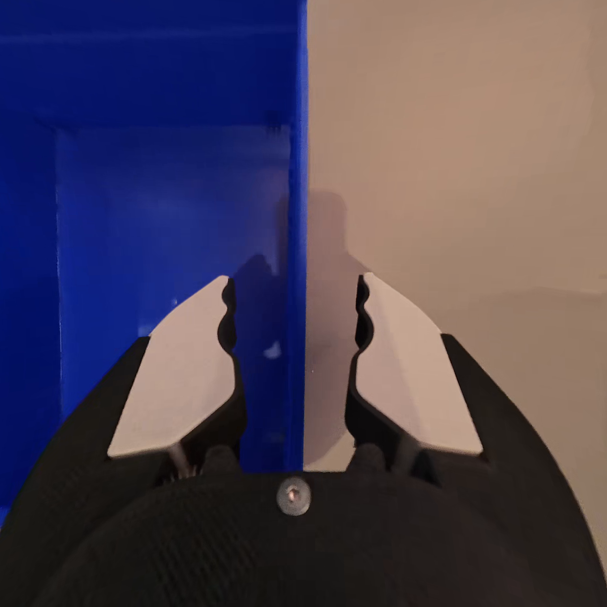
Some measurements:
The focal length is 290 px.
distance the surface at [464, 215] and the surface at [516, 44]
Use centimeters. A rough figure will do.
12 centimeters
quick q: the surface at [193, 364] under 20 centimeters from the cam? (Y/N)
Y
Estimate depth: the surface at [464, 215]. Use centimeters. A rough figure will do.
21 centimeters
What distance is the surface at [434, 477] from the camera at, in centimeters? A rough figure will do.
6 centimeters
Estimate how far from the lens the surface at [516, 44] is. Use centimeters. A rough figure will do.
20 centimeters
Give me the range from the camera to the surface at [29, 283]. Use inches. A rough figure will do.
8 inches
